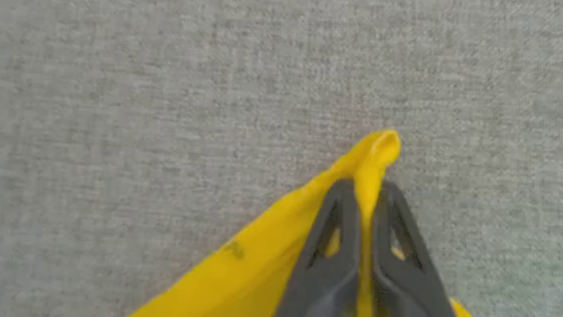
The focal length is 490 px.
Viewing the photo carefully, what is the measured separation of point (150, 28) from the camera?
123 millimetres

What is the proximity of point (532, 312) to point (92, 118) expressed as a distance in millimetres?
108

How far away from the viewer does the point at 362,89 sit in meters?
0.112

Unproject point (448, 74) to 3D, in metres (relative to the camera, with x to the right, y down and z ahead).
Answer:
(0.038, -0.019, 0.109)

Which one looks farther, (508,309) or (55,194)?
(55,194)

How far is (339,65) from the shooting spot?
0.114m

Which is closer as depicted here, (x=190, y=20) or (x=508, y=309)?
(x=508, y=309)

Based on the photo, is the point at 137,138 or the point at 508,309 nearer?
the point at 508,309

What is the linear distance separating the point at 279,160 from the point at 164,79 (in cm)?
3.4

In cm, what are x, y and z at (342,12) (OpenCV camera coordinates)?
(1.5, -3.5, 11.6)

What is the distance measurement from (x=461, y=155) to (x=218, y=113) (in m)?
0.056

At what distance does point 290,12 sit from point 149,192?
0.053 meters

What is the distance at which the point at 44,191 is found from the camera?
120 mm

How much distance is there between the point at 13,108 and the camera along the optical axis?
125 mm

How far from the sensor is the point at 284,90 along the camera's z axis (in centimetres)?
11.5

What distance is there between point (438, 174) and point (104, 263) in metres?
0.076

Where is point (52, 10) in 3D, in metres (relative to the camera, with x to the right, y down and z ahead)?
(-0.056, -0.037, 0.128)

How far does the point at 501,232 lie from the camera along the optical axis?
10.2cm

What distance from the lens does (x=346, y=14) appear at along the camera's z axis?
11.6 cm

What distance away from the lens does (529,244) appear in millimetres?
100
